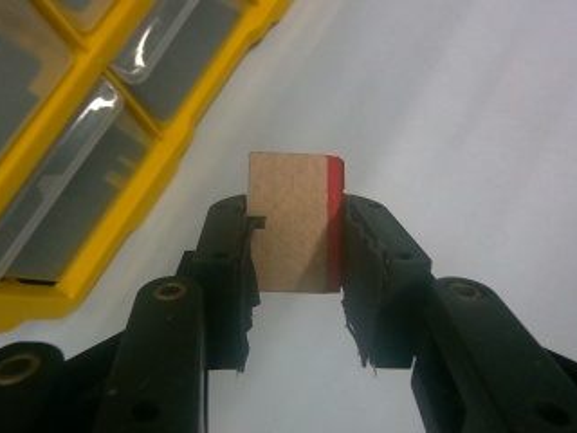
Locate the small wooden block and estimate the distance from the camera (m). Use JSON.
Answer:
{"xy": [291, 221], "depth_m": 0.089}

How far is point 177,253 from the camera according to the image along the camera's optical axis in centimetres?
27.0

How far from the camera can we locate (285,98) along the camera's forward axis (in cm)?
29.2

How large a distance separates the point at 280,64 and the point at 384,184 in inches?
4.78

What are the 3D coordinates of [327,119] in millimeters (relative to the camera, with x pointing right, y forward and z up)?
(27, 286, 70)

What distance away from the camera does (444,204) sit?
268 millimetres

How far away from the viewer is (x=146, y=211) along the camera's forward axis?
273 mm

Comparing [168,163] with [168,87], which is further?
[168,163]

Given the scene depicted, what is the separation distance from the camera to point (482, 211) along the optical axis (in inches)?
10.44

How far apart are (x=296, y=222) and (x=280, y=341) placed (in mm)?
183

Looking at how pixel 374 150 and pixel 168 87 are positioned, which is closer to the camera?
pixel 168 87

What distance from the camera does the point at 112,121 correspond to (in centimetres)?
21.1

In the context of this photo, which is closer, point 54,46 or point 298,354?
point 54,46

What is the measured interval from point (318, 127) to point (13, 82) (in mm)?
190

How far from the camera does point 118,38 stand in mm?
178

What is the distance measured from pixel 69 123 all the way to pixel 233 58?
14.2 cm

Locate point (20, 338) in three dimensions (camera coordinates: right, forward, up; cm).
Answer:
(-18.9, 26.1, -8.6)

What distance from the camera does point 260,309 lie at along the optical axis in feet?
0.849
